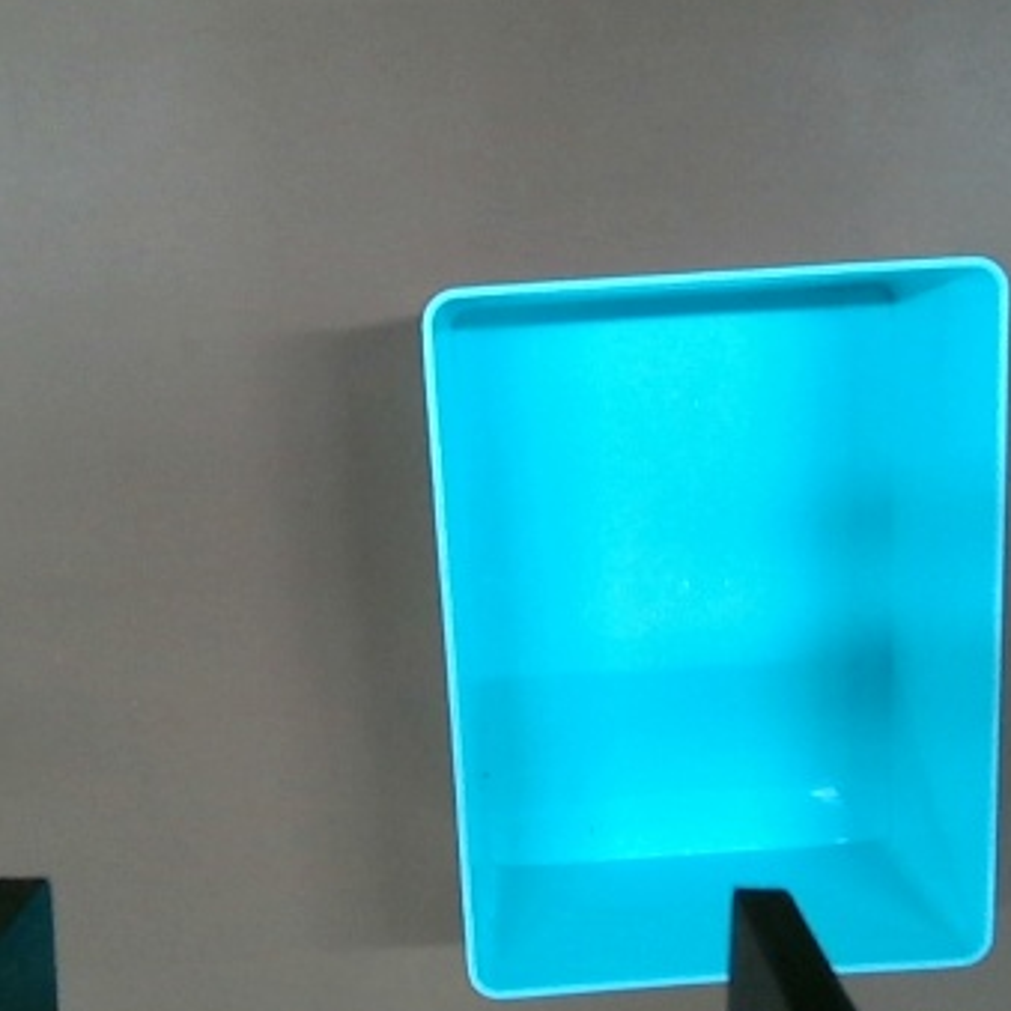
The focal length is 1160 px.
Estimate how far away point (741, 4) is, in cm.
54.9
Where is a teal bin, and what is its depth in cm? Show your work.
Location: (720, 484)
Edge pixels: (448, 644), (1001, 611)
Size in the image = √((1001 - 448)² + (644 - 611)²) = 554 px
True size ≈ 26.4 cm
Distance = focal length × true size / size in the image = 1160 × 26.4 / 554 = 55.3 cm
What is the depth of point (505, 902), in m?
0.59
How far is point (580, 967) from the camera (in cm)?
53.8
